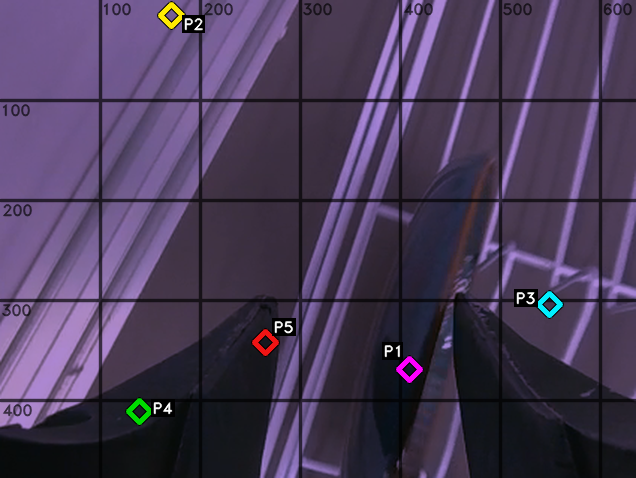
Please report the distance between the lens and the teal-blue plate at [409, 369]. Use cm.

14 centimetres

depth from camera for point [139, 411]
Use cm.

8 centimetres

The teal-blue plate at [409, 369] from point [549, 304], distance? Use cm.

15 centimetres

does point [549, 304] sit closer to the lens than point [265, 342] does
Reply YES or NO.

NO

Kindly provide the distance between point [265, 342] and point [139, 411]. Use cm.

6 centimetres

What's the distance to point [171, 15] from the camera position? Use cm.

32 centimetres

